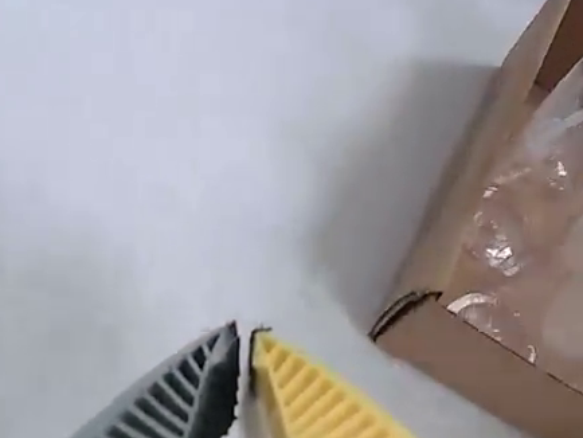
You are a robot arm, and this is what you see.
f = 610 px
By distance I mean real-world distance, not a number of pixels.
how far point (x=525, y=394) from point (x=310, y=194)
4.0 inches
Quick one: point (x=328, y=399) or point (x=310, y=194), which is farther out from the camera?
point (x=310, y=194)
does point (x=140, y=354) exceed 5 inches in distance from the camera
yes
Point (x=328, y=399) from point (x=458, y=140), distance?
6.7 inches
